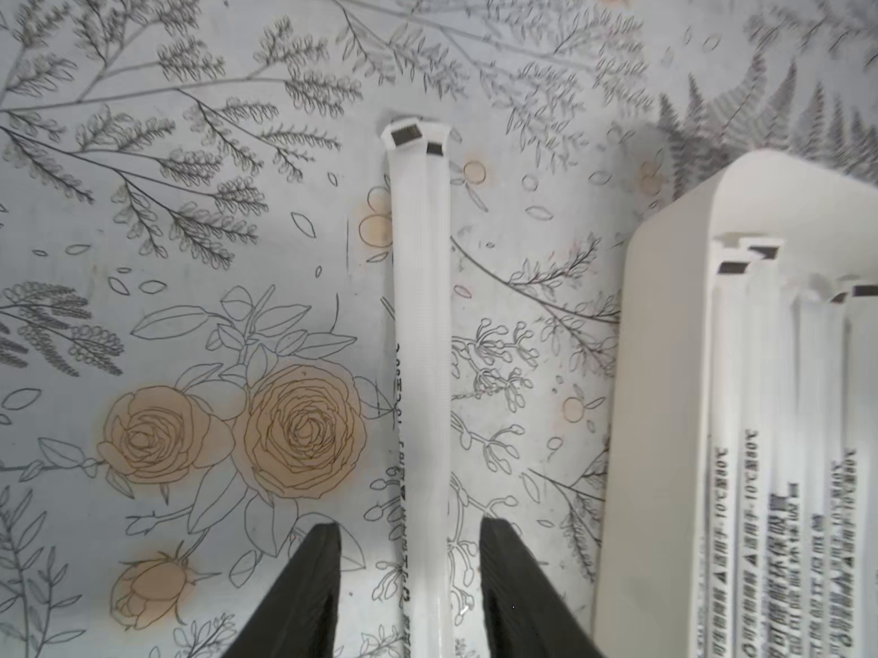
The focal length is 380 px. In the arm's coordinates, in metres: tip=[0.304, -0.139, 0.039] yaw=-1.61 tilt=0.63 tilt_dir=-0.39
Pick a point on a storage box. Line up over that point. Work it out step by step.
Storage box: at (845, 227)
Spot straight below the gripper: (383, 500)
Gap right in the image ≈ 0.178 m
Gap up in the image ≈ 0.090 m
Image right, in the arm's axes = (cos(yaw), sin(yaw)) = (cos(-1.61), sin(-1.61)) = (-0.039, -0.999)
Image up, in the arm's axes = (-sin(yaw), cos(yaw)) = (0.999, -0.039)
Move = gap right · image right + gap up · image up = 0.178 · (-0.039, -0.999) + 0.090 · (0.999, -0.039) = (0.083, -0.181) m
Goal = tip + move = (0.304, -0.139) + (0.083, -0.181) = (0.387, -0.320) m
Distance to move = √(0.083² + (-0.181)²) = 0.199 m
Lined up before the move (within 0.02 m)? 0.199 ≥ 0.02, so no
